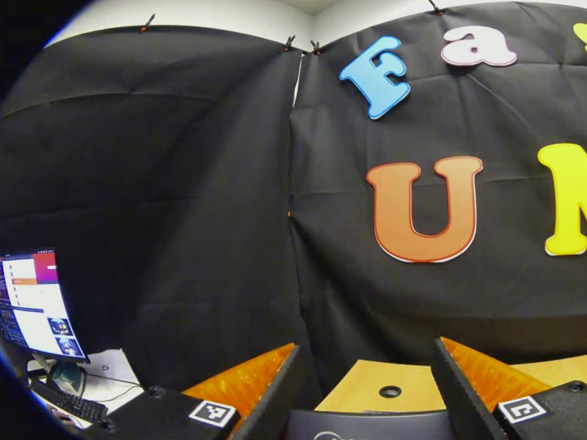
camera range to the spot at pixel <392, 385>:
49 cm.
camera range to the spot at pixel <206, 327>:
70 cm.
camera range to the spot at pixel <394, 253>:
61 cm.
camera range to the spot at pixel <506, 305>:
41 cm.
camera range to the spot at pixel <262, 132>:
84 cm.
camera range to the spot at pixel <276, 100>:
86 cm.
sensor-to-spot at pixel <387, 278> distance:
61 cm.
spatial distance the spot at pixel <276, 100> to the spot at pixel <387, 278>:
77 cm.
